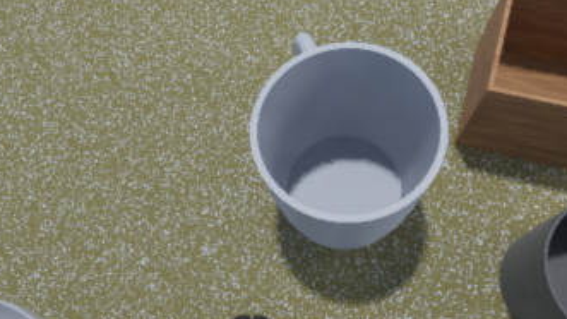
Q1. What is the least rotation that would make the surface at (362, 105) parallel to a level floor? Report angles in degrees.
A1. about 87 deg

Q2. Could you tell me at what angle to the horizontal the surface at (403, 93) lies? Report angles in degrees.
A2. about 89 deg

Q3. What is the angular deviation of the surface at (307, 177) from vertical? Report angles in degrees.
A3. about 90 deg

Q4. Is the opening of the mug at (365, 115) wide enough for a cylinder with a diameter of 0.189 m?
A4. nope

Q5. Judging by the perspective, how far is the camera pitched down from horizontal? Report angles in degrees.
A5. about 68 deg

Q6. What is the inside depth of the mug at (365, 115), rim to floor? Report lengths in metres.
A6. about 0.105 m

